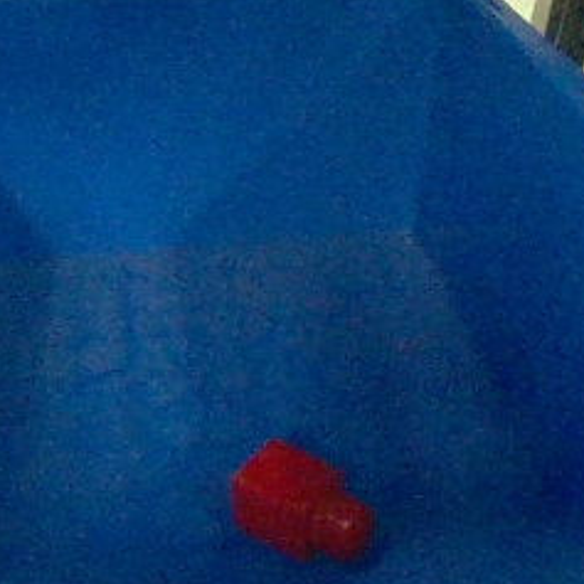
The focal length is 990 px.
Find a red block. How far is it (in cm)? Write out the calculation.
Pixel: (294, 503)
Edges: (237, 473), (371, 540)
Apparent span = √((371 − 237)² + (540 − 473)²) = 150 px
Physical span ≈ 6.3 cm
Distance = focal length × physical span ÷ apparent span = 990 × 6.3 ÷ 150 = 41.6 cm
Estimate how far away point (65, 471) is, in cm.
47.8
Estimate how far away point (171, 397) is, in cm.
52.4
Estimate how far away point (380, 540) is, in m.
0.435
